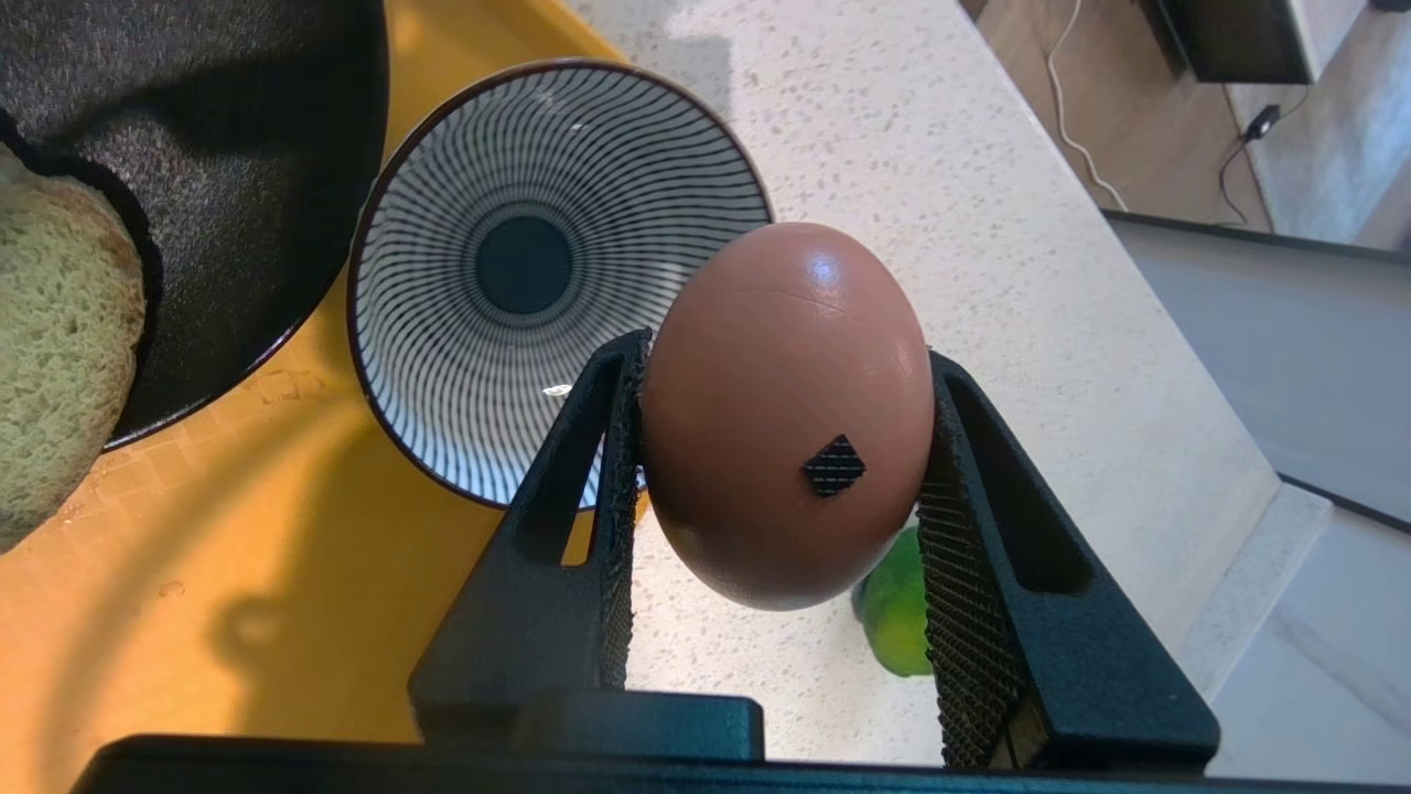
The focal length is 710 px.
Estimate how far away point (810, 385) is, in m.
0.091
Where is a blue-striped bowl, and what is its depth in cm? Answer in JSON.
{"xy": [530, 253], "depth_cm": 21.3}
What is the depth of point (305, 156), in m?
0.167
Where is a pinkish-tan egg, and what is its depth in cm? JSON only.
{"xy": [787, 409], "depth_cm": 9.2}
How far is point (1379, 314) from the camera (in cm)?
69.2
